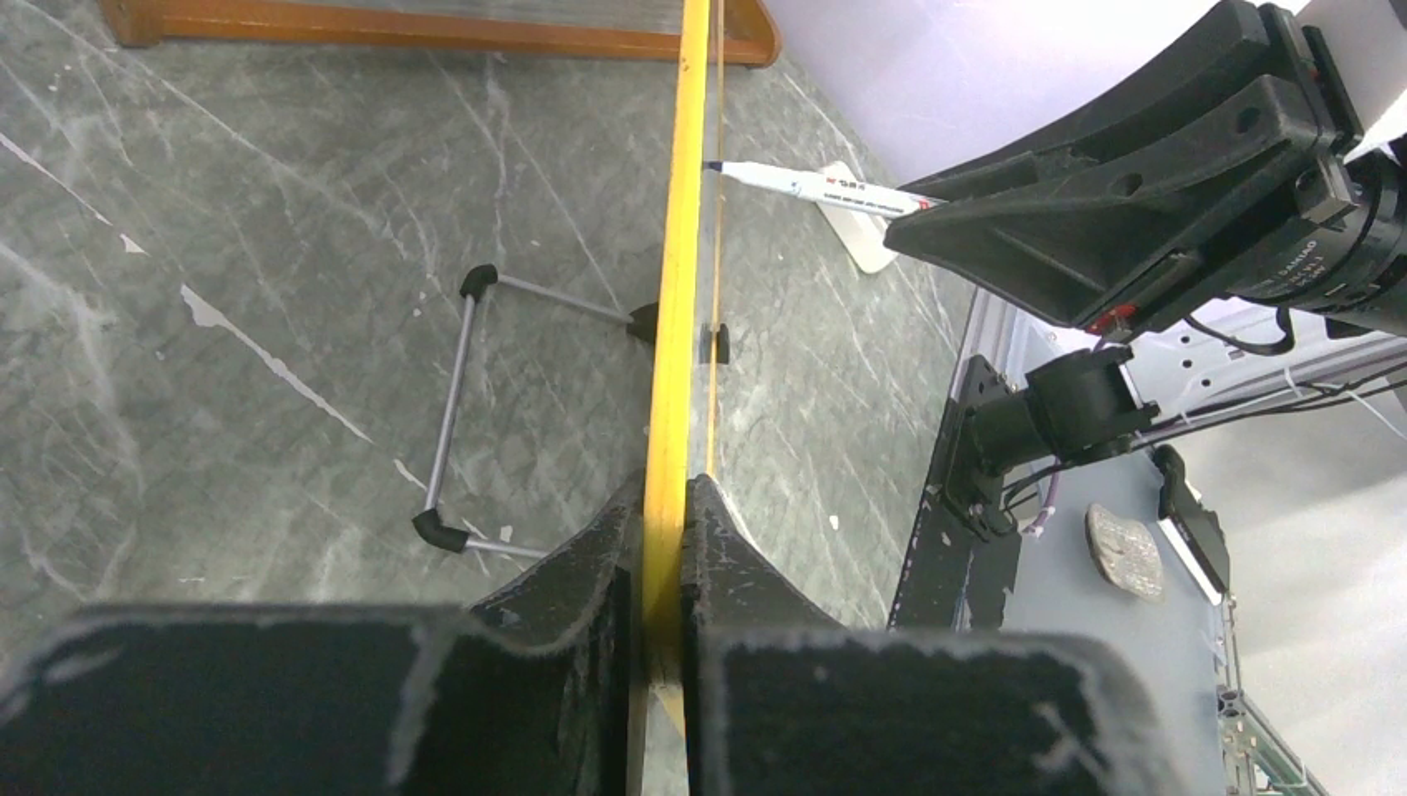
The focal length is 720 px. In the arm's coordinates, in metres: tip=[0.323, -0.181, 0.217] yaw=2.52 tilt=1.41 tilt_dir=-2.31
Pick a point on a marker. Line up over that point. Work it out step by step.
Marker: pixel (876, 199)
Going straight down, the gripper lands at: (385, 631)
Error right in the image ≈ 0.090 m
Error up in the image ≈ 0.134 m
Image right, in the arm's axes = (cos(yaw), sin(yaw)) = (cos(2.52), sin(2.52)) = (-0.813, 0.582)
Image up, in the arm's axes = (-sin(yaw), cos(yaw)) = (-0.582, -0.813)
Move = error right × image right + error up × image up = 0.090 × (-0.813, 0.582) + 0.134 × (-0.582, -0.813) = (-0.151, -0.057) m
New position = tip + move = (0.323, -0.181) + (-0.151, -0.057) = (0.172, -0.238) m
Distance to move = √((-0.151)² + (-0.057)²) = 0.161 m
Lined up already (within 0.02 m)? 0.161 ≥ 0.02, so no
